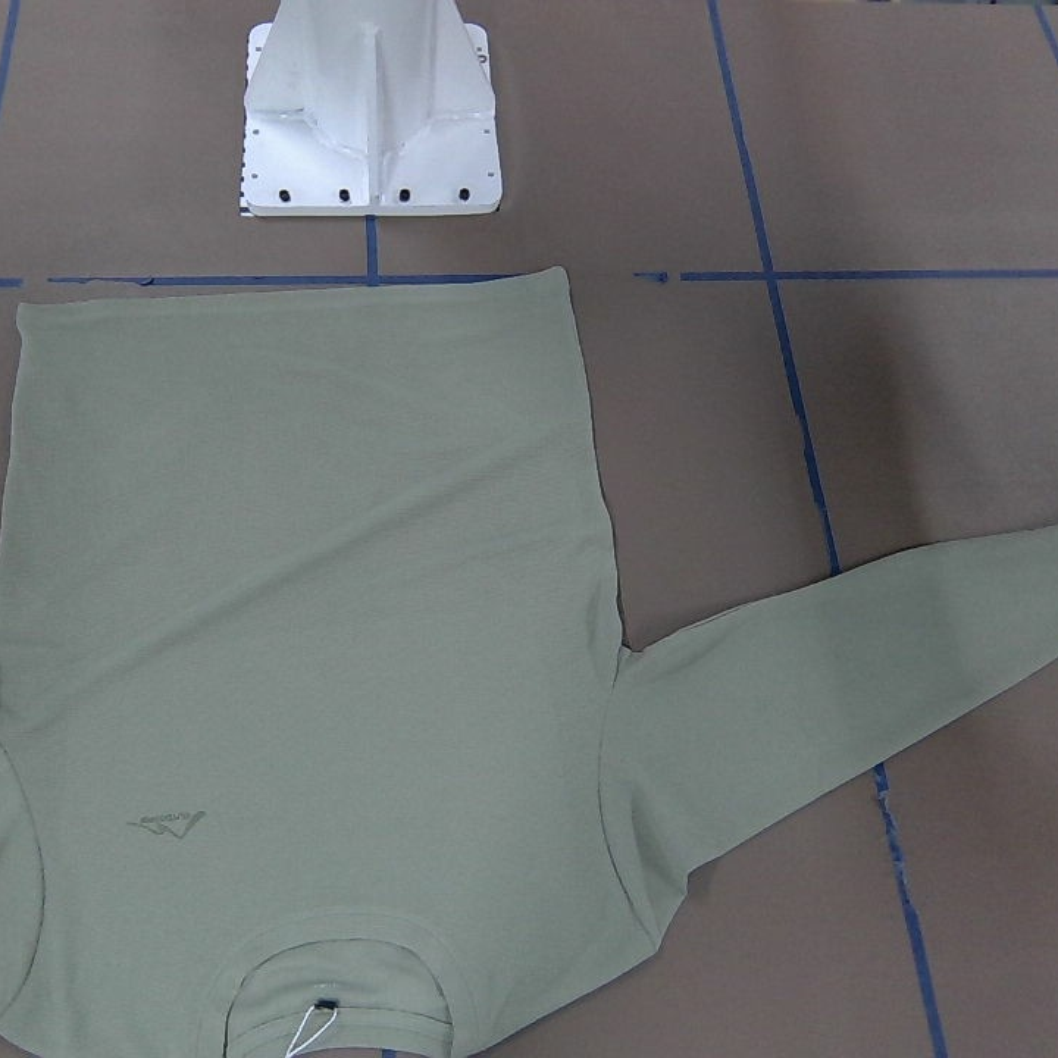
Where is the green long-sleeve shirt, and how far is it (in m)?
(307, 695), 0.818 m
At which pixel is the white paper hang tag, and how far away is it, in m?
(334, 1004), 0.723 m
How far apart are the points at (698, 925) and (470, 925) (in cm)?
17.1
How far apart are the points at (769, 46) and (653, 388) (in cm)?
49.4
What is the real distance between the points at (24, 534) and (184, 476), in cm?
14.2
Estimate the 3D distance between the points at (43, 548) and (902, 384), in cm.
80.2
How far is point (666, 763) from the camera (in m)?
0.81
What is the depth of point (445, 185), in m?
1.04
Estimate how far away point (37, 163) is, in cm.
104.0
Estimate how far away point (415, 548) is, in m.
0.87
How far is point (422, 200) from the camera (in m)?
1.02
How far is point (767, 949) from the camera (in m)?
0.76
